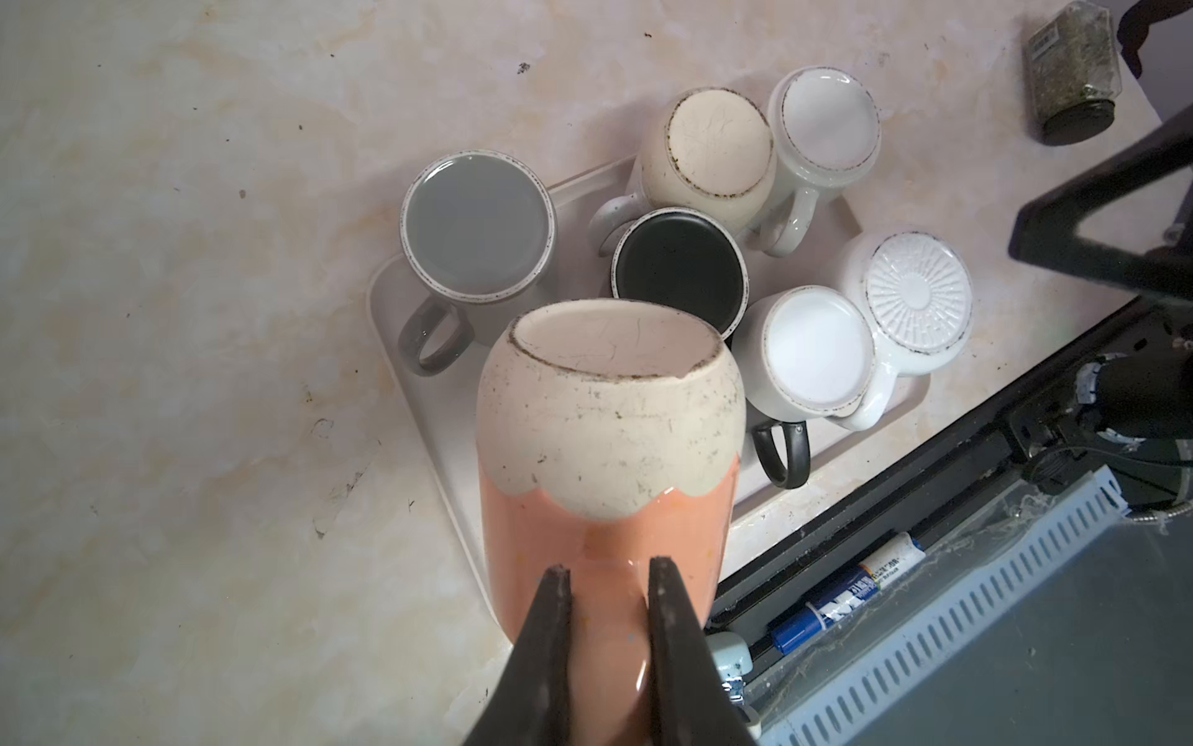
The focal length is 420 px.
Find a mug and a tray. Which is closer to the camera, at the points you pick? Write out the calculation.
Mug: pixel (478, 211), depth ~ 20.8 cm
Tray: pixel (453, 418), depth ~ 29.9 cm
Depths: 20.8 < 29.9
Answer: mug
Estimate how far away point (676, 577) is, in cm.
8.3
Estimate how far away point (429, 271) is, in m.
0.199
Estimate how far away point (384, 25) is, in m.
0.338
